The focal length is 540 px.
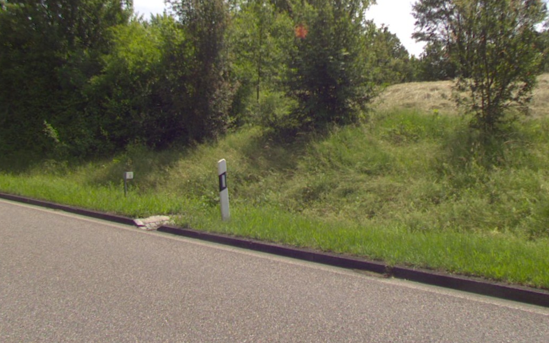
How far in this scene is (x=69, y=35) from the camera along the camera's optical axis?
1989cm

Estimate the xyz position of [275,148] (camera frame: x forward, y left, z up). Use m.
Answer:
(12.46, -0.03, 0.53)

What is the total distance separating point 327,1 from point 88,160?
950cm

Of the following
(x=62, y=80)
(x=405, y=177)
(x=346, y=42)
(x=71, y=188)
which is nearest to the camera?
(x=405, y=177)

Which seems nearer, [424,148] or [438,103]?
[424,148]

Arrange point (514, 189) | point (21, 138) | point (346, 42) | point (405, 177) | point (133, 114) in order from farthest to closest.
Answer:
1. point (21, 138)
2. point (133, 114)
3. point (346, 42)
4. point (405, 177)
5. point (514, 189)

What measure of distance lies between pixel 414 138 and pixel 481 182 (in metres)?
2.88

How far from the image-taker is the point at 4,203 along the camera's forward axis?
10.9 meters

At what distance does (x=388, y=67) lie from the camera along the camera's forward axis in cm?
1384

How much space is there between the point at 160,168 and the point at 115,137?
6232 mm

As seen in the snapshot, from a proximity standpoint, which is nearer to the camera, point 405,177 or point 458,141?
point 405,177

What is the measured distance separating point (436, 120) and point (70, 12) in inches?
619

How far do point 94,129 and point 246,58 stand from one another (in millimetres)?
5777

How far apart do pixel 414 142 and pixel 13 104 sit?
1936cm

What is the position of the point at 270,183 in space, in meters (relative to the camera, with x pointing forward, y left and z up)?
(10.63, 0.08, -0.22)

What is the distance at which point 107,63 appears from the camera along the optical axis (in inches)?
744

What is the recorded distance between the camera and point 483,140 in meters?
9.67

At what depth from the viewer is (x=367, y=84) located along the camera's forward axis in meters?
13.3

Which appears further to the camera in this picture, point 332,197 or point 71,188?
point 71,188

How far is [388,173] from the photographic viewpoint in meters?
9.55

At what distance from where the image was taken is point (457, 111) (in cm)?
1273

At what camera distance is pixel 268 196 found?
33.8 feet

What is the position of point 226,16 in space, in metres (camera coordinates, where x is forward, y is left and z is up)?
(15.26, 1.40, 4.38)
